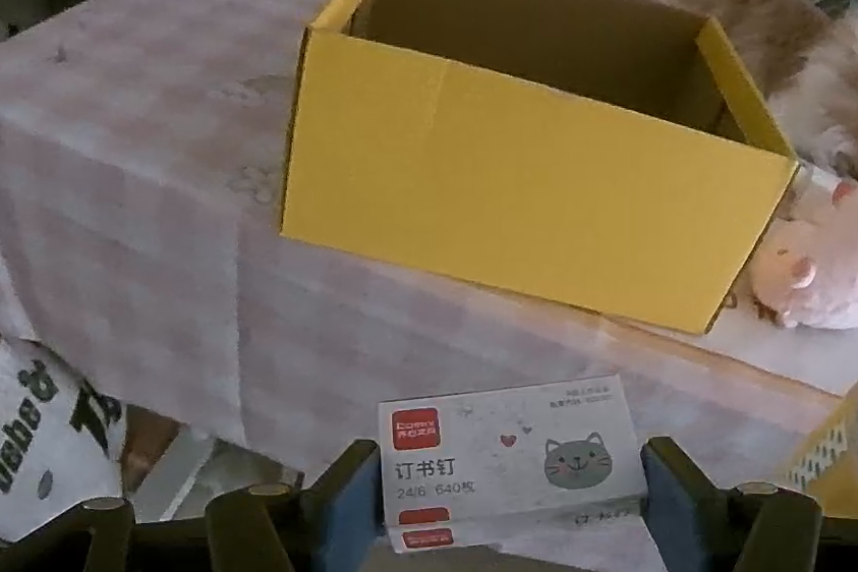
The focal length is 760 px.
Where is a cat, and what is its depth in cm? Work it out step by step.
Pixel: (575, 465)
Endpoints: (545, 467), (610, 457)
Size in the image = √((610 - 545)² + (467 - 457)²) = 66 px
Physical size ≈ 1.2 cm
Distance = focal length × physical size / size in the image = 760 × 1.2 / 66 = 13.8 cm
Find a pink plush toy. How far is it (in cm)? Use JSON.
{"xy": [830, 268], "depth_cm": 41.8}
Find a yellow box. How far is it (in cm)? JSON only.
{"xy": [502, 125], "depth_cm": 33.5}
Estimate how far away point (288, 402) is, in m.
0.453
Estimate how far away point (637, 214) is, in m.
0.362
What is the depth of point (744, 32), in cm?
68.4
